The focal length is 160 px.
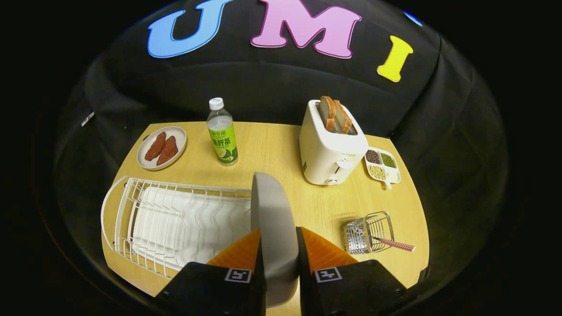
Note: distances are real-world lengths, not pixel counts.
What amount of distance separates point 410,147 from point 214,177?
1045mm

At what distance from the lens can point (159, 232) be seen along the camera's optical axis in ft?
0.818

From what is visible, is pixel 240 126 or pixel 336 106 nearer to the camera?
pixel 336 106

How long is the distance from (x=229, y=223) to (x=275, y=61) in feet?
1.775

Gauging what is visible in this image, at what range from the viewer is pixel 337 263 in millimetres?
71

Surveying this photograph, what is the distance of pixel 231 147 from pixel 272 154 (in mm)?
138

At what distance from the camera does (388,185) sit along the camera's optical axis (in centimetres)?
40.6

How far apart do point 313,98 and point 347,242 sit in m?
0.552

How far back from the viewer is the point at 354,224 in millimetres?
281

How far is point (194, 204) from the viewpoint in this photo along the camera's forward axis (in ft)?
1.049

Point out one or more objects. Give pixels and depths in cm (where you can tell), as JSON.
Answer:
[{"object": "grey plate", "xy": [273, 212]}, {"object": "green-labelled bottle", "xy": [222, 132], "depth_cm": 31.9}, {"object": "white wire dish rack", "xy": [164, 222]}, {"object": "wooden table", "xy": [270, 151], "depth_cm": 47.1}, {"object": "small wire basket", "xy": [369, 233]}, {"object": "white toaster", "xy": [329, 147], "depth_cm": 29.2}]

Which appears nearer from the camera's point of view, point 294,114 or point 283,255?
point 283,255

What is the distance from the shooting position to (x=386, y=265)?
0.241 m

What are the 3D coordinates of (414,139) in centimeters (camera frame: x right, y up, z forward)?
(80.5, 14.4, 68.2)

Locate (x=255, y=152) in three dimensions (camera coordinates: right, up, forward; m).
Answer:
(-0.075, 0.020, 0.463)

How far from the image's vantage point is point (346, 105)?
1.945 ft

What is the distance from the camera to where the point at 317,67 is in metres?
0.439

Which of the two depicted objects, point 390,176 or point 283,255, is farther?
point 390,176
